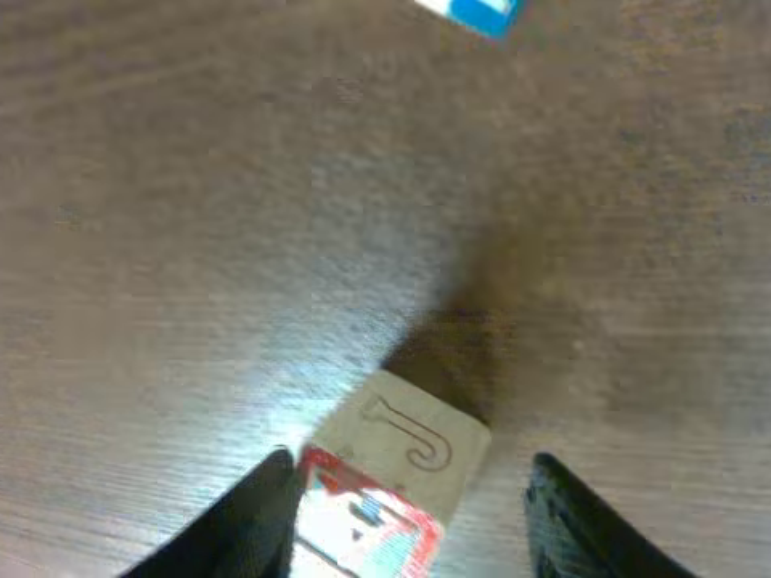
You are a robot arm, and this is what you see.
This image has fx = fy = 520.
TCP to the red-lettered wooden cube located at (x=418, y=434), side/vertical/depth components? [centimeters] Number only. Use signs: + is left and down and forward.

-0.2, -0.1, +1.1

